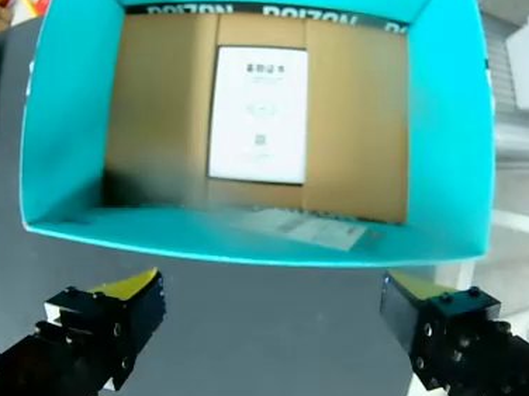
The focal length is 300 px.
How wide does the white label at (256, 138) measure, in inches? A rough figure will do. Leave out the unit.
4
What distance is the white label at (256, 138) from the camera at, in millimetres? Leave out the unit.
345
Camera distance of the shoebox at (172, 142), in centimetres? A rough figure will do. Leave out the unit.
34
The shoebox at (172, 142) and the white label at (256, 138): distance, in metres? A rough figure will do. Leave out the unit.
0.10
